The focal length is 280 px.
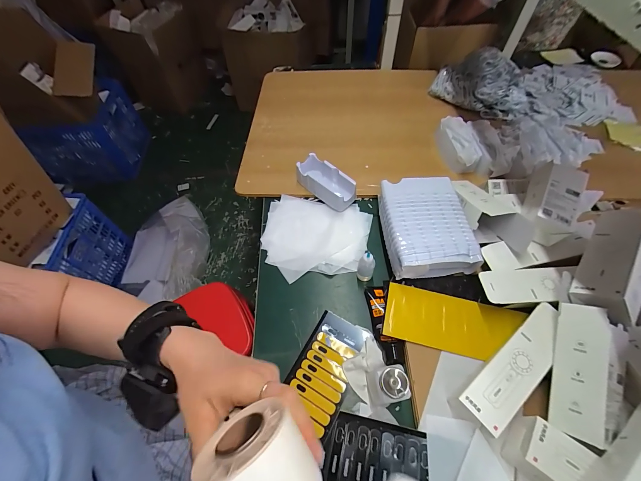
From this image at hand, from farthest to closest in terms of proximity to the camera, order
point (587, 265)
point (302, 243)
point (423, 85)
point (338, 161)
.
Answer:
point (423, 85) > point (338, 161) > point (302, 243) > point (587, 265)

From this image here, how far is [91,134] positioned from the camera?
1.475m

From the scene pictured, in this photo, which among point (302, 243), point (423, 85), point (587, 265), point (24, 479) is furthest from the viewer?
point (423, 85)

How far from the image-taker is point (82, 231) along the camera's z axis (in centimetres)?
117.4

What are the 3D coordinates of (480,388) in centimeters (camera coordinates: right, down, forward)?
(24.4, 22.6, 42.7)

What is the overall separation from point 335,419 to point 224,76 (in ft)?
8.384

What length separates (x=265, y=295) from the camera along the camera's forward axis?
605 millimetres

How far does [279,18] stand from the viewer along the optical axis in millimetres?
1797

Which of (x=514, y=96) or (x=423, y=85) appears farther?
(x=423, y=85)

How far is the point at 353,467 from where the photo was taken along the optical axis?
44.0 centimetres

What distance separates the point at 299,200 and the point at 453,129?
45.7 cm

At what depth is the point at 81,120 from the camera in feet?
4.672

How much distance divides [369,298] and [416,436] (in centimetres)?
24.4

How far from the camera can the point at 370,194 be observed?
28.77 inches

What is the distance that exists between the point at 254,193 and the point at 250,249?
77.9cm

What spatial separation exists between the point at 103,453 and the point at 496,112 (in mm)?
1158

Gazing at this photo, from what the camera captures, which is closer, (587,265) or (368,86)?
(587,265)

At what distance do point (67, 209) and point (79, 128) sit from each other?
1.936 ft

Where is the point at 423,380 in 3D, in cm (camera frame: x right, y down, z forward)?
(18.1, 24.5, 48.9)

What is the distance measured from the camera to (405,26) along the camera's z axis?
0.972 m

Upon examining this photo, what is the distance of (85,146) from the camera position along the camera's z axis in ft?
4.922

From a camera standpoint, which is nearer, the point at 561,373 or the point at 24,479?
the point at 24,479

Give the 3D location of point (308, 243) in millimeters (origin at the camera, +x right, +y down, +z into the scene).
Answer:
(-29, 6, 677)
